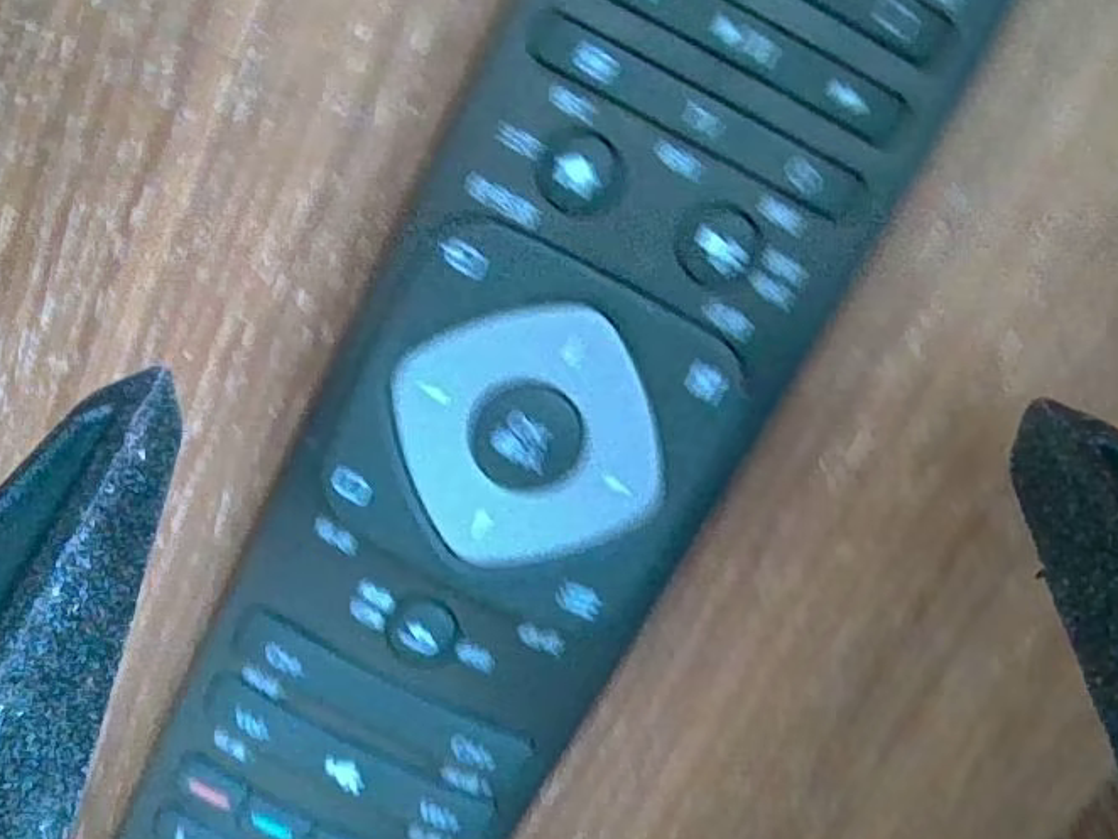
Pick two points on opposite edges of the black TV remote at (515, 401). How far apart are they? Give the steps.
Real span ~ 4.7 cm
Edges: (358, 316), (710, 506)
Span in pixels = sqrt((710 - 358)**2 + (506 - 316)**2) = 400 px
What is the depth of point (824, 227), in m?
0.121
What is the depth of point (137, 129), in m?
0.142
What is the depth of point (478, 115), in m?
0.121
